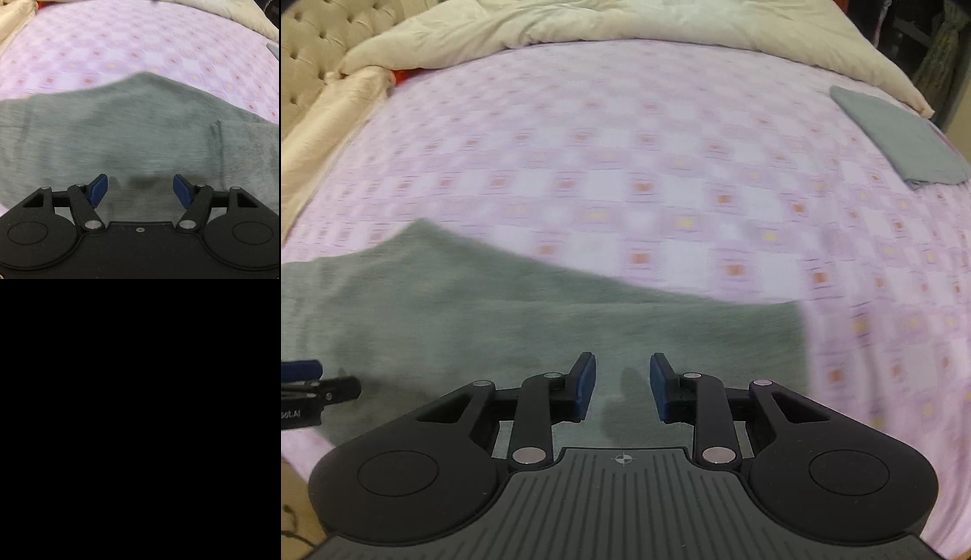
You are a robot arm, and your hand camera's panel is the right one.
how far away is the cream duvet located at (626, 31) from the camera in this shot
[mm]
513 mm
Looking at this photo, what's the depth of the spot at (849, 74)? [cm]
45.1 cm
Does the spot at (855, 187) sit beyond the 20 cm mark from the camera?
yes
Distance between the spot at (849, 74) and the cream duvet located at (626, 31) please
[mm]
506 mm
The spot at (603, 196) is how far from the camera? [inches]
12.3 in
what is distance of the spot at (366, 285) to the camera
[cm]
27.8 cm
